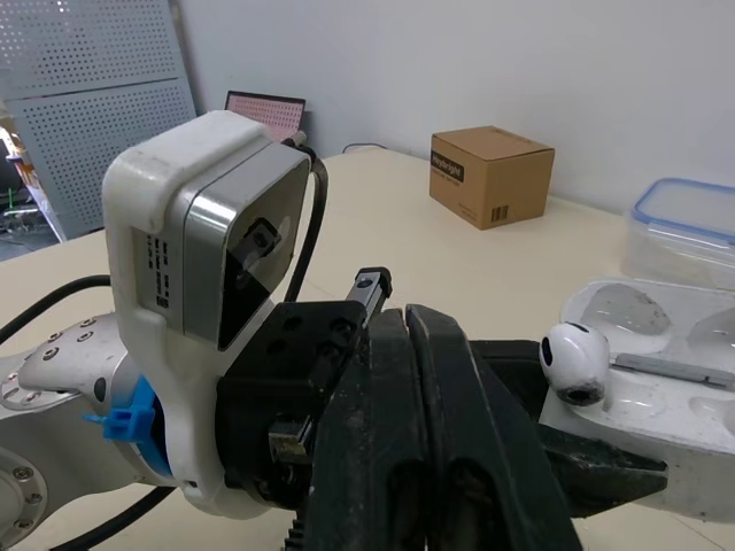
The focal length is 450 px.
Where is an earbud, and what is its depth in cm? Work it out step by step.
Pixel: (575, 350)
Opposite edges: (574, 324), (574, 404)
Apparent span = 404 - 324 = 80 px
Physical span ~ 1.8 cm
Distance = focal length * physical span / apparent span = 450 * 1.8 / 80 = 10.1 cm
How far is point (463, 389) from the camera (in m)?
0.066
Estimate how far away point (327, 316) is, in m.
0.148
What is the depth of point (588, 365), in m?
0.099
